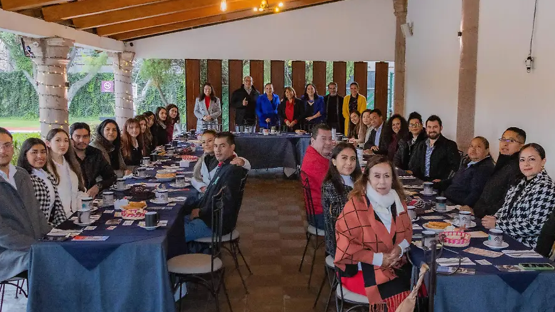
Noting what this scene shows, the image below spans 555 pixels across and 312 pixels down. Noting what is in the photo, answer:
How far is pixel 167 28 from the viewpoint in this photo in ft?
39.3

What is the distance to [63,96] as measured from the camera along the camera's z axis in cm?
821

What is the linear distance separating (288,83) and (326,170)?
350 inches

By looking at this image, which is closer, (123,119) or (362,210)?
(362,210)

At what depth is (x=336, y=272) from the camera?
3230 millimetres

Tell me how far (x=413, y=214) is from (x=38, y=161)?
9.09ft

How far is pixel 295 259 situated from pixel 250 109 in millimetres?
6520

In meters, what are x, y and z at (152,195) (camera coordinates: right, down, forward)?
(-1.06, 0.33, 4.51)

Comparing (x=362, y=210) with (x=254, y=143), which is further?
(x=254, y=143)

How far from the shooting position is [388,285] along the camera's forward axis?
3102 mm

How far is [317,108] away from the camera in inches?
436

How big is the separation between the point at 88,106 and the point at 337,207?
14703mm

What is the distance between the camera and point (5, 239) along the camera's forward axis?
11.3 ft

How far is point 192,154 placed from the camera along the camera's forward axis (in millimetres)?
7262

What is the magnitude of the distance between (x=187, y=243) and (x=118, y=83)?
8613 millimetres

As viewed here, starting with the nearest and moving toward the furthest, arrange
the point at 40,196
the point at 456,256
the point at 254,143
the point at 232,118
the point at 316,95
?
the point at 456,256 → the point at 40,196 → the point at 254,143 → the point at 316,95 → the point at 232,118

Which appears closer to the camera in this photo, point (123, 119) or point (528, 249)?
point (528, 249)

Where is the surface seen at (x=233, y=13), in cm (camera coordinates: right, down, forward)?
(-99, -323, 1205)

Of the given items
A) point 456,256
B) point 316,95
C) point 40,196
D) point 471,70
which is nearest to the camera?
point 456,256

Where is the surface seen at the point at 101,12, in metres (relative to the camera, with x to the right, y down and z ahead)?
(-2.84, -2.33, 8.74)

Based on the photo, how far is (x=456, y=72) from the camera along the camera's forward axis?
864cm

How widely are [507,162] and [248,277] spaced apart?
8.07 feet

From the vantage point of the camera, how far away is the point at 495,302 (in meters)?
2.72
